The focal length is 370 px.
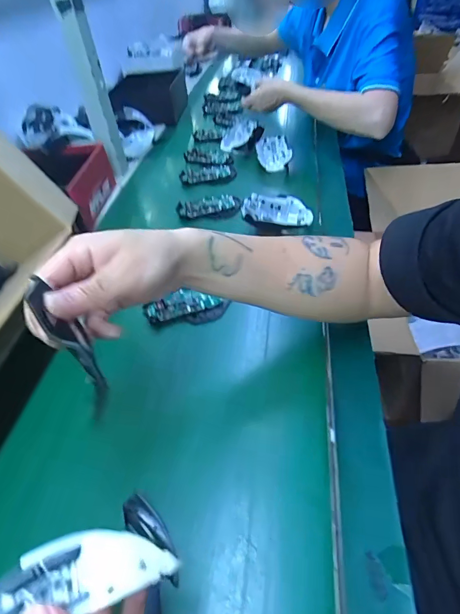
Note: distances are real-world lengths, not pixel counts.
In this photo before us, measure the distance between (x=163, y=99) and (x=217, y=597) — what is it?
113.7cm

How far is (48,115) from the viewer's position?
2.610 feet

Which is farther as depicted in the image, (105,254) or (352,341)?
(352,341)

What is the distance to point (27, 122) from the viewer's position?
802 millimetres

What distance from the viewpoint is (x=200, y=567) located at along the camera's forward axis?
380 mm

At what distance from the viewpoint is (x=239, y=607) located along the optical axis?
0.273 m

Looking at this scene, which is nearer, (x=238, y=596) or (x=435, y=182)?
(x=238, y=596)

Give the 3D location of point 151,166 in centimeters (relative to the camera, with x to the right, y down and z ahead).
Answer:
(-18.4, -33.3, 87.1)

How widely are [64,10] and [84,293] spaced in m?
0.607

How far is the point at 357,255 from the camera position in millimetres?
364

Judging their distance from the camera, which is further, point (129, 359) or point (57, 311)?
point (129, 359)

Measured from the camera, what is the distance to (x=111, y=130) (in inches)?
29.65

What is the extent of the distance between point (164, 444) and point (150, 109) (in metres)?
0.932

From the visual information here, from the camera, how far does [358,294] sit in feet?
1.227

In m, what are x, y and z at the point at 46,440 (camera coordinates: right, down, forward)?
(-0.213, 0.154, 0.428)

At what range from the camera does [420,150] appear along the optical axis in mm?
1455

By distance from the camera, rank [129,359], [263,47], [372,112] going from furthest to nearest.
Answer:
[263,47]
[372,112]
[129,359]

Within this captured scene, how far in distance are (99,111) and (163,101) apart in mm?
386

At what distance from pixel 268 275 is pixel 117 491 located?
0.977 ft

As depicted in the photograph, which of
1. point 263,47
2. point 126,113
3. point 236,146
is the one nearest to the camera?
point 236,146

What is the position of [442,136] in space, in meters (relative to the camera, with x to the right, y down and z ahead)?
(0.822, -0.660, 1.406)

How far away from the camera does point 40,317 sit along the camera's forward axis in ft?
0.754

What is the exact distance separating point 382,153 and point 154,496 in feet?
3.151
